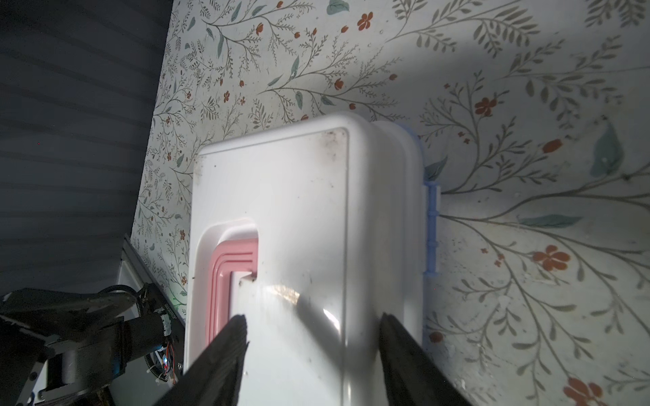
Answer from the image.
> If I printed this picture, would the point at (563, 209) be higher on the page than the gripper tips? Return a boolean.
True.
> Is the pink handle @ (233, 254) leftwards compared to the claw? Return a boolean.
True
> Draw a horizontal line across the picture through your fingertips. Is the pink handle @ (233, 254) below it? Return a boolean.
False.
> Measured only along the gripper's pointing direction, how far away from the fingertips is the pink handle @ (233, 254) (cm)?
4.8 centimetres ahead.
